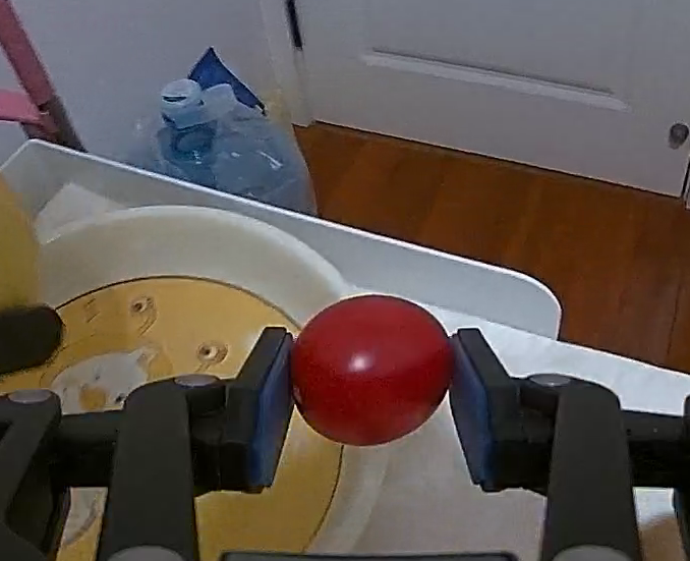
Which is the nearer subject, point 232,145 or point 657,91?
point 232,145

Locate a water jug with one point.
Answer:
(225, 153)

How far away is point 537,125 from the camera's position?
1329mm

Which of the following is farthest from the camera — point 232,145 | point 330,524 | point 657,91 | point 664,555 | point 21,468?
point 657,91

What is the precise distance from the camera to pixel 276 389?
0.12 meters

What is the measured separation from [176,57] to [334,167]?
1.343 feet

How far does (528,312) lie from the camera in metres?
0.29

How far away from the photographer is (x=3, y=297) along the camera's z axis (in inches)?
7.79

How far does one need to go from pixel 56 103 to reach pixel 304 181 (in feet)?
1.62

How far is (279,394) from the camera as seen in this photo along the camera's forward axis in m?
0.13

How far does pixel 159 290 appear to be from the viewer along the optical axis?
1.092 feet

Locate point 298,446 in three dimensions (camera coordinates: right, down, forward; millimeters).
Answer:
(-17, 63, 281)

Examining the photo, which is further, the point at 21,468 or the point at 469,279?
the point at 469,279

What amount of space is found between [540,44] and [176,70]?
0.61 meters

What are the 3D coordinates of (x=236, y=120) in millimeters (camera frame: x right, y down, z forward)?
(-142, -207, 973)

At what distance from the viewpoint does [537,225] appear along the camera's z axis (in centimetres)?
132.7

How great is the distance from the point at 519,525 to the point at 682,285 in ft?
3.55

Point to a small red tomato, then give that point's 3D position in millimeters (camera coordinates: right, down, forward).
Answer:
[372, 384], at (5, 18, 130)

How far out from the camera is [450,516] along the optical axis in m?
0.26
